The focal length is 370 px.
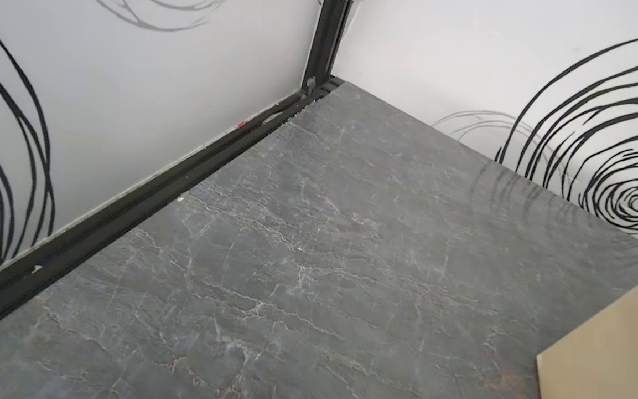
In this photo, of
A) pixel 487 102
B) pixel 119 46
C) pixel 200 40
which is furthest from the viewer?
pixel 487 102

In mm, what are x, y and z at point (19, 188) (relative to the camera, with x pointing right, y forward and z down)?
(-200, 234, -7)

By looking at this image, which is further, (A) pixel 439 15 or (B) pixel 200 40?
(A) pixel 439 15

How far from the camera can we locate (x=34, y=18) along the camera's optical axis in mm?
199

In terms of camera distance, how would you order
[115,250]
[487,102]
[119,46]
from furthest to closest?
[487,102] > [119,46] > [115,250]

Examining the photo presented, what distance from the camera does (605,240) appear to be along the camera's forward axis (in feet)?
1.392

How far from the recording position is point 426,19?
0.500 meters

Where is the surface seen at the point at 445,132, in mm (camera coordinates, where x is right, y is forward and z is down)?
(176, 541, -88)

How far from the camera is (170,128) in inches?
13.44

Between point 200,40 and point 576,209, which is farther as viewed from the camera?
point 576,209

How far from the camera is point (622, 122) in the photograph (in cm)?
45.5

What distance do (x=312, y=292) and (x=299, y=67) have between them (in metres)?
0.365

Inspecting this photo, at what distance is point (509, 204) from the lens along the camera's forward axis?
41.9 centimetres

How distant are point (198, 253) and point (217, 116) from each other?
197 millimetres

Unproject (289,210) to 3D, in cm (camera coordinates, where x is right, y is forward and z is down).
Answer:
(-2.6, 30.6, 0.9)

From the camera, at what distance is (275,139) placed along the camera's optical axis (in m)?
0.371

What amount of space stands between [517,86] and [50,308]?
525 mm

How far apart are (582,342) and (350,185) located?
0.201m

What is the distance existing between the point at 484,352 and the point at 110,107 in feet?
1.046

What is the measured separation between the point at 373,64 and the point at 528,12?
0.191 meters

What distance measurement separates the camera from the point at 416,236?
1.095 ft

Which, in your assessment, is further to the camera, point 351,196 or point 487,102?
point 487,102

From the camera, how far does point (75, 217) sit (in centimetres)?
28.6
